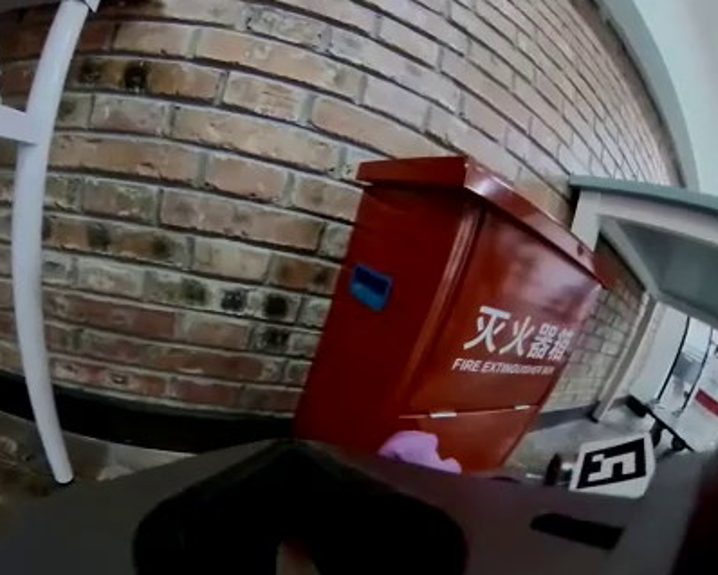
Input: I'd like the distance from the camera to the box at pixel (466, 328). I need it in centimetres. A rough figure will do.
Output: 24 centimetres from the camera.
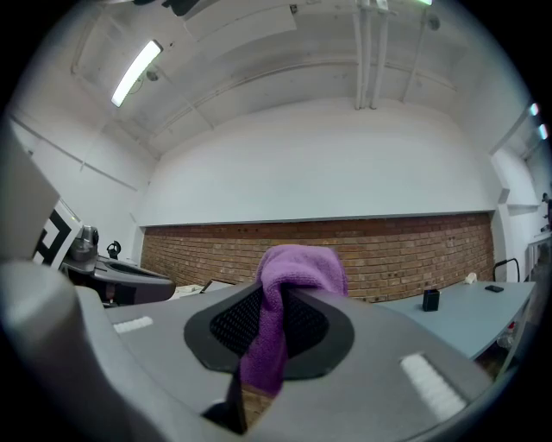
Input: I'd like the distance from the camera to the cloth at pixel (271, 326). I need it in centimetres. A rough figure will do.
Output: 9 centimetres from the camera.
